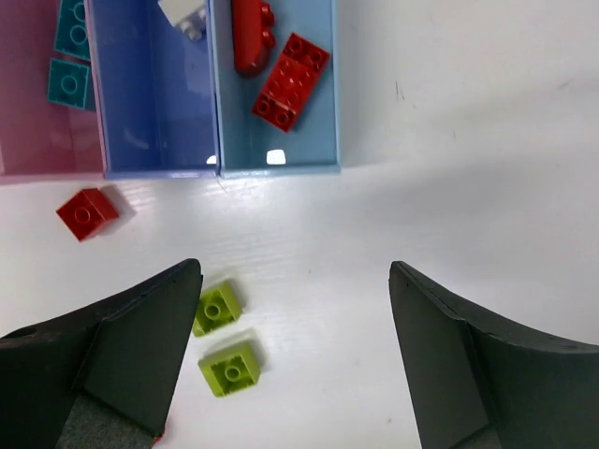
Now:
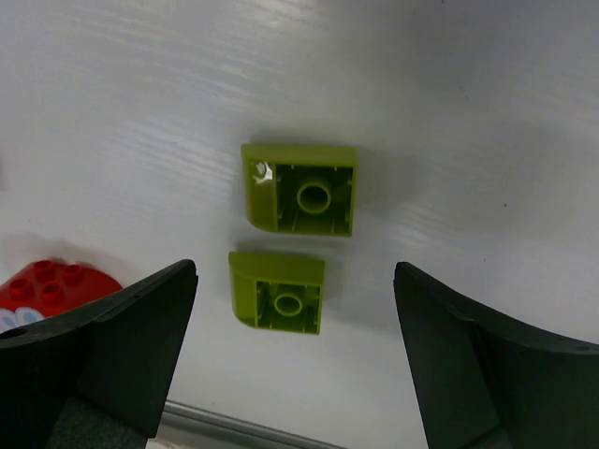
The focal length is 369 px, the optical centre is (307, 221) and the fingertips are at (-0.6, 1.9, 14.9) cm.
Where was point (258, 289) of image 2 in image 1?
[213, 370]
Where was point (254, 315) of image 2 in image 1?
[219, 389]
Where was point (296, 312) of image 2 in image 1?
[238, 377]
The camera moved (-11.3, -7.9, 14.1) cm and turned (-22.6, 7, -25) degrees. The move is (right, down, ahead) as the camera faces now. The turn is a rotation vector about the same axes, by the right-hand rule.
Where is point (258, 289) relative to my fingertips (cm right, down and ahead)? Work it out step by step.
In image 1: (213, 370)
Lens distortion: small
Corrected for the turn = (213, 370) rotated by (22.6, -7, 25) degrees = (147, 162)
Disparity in y = 162 - 289 = -127 px
Pixels from centre = 162 - 221 = -59 px
Depth = (focal length · move down - pixels from centre · move ahead) / disparity = (369 · (-7.9) - (-59) · 14.1) / (-127) = (-2915.1 - (-831.9)) / (-127) = -2083.2 / (-127) = 16.4 cm
Right of the camera = (x - centre x) · depth / focal length = (258 - 307) · 16.4 / 369 = -2.2 cm
Down from the camera = (y - centre y) · depth / focal length = (289 - 221) · 16.4 / 369 = 3.0 cm
Offset = (right, down, depth) - fingertips = (-2.2, 3.0, 16.4) - (-0.6, 1.9, 14.9) = (-1.6, 1.1, 1.5) cm
If I closed now, would that point be between the fingertips? no
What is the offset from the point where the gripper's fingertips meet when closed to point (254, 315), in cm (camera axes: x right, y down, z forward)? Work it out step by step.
In image 1: (219, 389)
Lens distortion: small
Corrected for the turn = (219, 389) rotated by (22.6, -7, 25) degrees = (148, 181)
Disparity in y = 181 - 315 = -134 px
Pixels from centre = 181 - 221 = -40 px
Depth = (focal length · move down - pixels from centre · move ahead) / disparity = (369 · (-7.9) - (-40) · 14.1) / (-134) = (-2915.1 - (-564)) / (-134) = -2351.1 / (-134) = 17.5 cm
Right of the camera = (x - centre x) · depth / focal length = (254 - 307) · 17.5 / 369 = -2.5 cm
Down from the camera = (y - centre y) · depth / focal length = (315 - 221) · 17.5 / 369 = 4.5 cm
Offset = (right, down, depth) - fingertips = (-2.5, 4.5, 17.5) - (-0.6, 1.9, 14.9) = (-1.9, 2.6, 2.6) cm
If I closed now, would that point be between the fingertips? no
